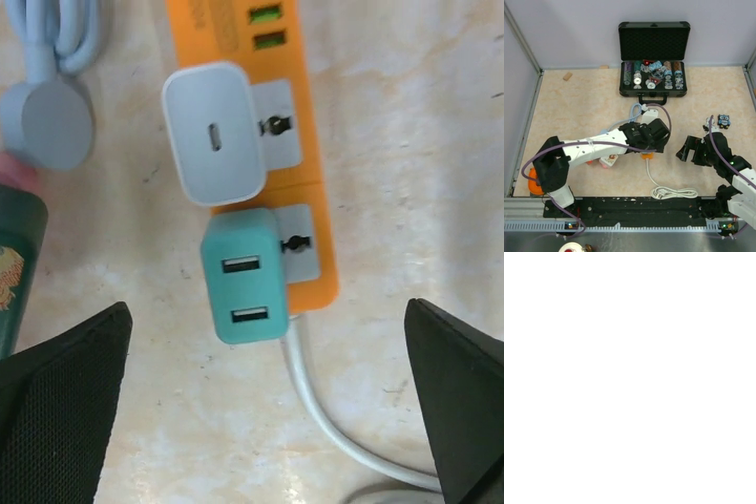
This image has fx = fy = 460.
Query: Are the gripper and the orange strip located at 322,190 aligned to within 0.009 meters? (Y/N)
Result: N.
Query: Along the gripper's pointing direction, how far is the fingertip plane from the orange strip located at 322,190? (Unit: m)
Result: 0.059 meters.
